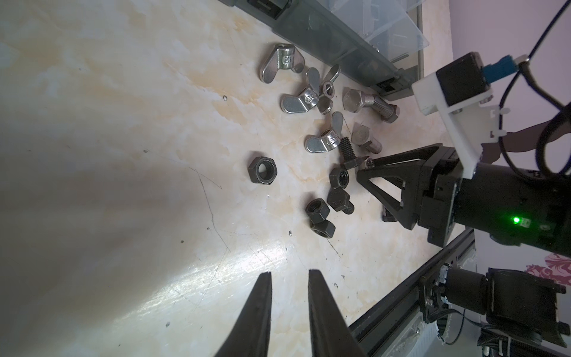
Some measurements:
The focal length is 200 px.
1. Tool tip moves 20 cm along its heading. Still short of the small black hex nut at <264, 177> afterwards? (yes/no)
No.
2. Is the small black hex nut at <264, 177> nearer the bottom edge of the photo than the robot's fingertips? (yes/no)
No.
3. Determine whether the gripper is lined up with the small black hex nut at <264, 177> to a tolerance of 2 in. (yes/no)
Yes.
